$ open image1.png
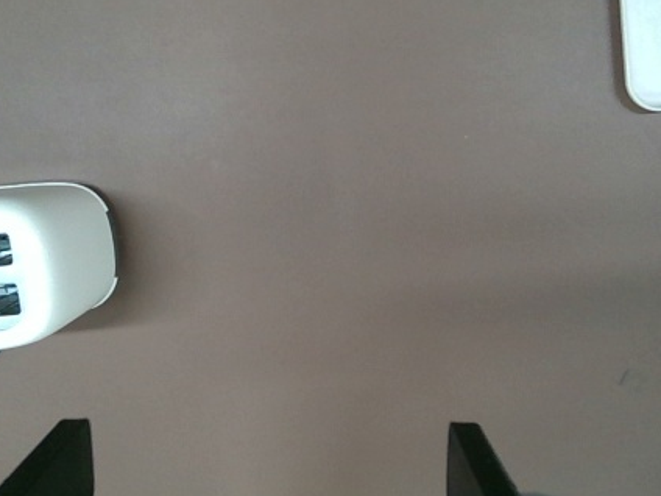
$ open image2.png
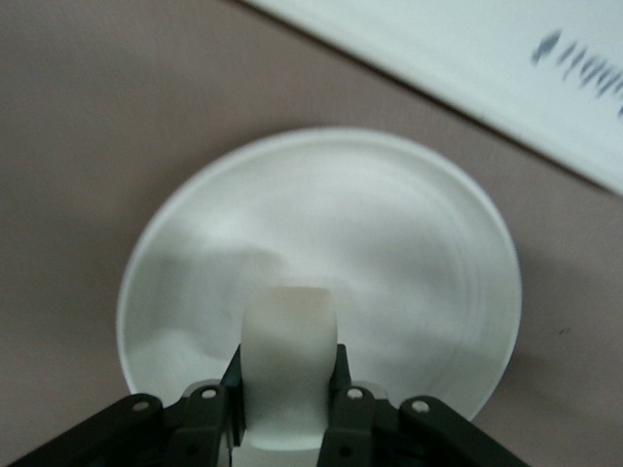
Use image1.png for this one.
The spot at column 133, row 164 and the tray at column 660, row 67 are 55 centimeters apart.
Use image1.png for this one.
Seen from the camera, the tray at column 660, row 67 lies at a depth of 61 centimeters.
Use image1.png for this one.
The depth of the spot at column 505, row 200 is 64 centimeters.
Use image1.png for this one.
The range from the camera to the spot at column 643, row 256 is 65 centimeters.
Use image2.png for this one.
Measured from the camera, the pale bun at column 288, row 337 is 13 centimeters away.
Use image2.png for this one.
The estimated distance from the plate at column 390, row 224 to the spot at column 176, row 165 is 11 centimeters.
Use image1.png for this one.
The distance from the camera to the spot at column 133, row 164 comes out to 62 centimeters.
